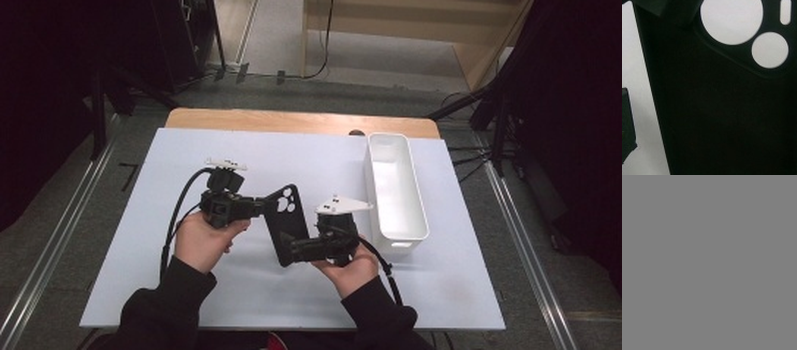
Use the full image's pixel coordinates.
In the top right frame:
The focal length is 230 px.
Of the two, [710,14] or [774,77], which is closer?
[774,77]

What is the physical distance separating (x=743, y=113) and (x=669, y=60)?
0.146 ft

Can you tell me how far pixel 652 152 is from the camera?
0.23 meters

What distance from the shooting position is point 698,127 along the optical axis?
0.409ft

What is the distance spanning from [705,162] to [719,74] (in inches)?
2.11

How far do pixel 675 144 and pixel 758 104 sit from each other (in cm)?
5.2

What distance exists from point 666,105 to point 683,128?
15 millimetres

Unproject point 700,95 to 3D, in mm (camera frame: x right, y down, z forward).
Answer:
(-4, 4, 118)

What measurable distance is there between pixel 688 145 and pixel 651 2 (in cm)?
7.5

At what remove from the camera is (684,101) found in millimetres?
121

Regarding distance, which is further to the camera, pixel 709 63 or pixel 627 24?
pixel 627 24

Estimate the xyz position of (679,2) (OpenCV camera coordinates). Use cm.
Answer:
(-1.2, -3.3, 9.5)

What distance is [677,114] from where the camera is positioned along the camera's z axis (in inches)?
4.89

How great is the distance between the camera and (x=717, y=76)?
0.373 feet

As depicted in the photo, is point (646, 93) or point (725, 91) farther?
point (646, 93)

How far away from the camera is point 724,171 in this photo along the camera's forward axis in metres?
0.13

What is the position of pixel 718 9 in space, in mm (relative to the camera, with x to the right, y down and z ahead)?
(14, -118, 358)

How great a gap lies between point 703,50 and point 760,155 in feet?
0.21

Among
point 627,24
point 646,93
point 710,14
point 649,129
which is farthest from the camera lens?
point 627,24

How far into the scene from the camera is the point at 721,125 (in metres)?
0.12

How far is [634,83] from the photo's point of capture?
0.977 ft

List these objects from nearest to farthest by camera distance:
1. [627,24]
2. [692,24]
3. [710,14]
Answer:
[692,24] < [710,14] < [627,24]

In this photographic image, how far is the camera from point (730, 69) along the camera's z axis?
0.365 ft
